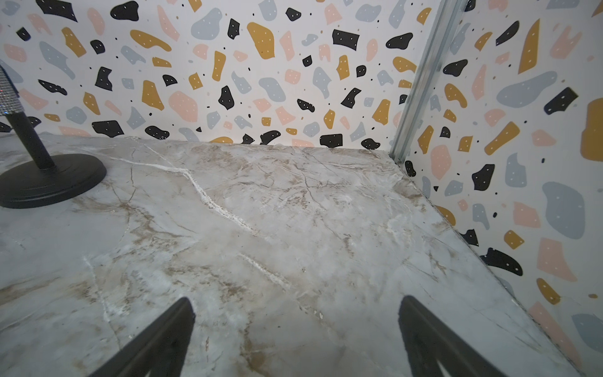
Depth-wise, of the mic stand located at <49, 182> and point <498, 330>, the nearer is point <498, 330>.
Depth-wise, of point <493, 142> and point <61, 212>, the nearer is point <61, 212>.
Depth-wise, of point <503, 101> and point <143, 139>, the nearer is point <503, 101>.
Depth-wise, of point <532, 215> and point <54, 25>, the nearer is point <532, 215>.
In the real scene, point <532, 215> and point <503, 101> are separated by 157 millimetres, point to point.
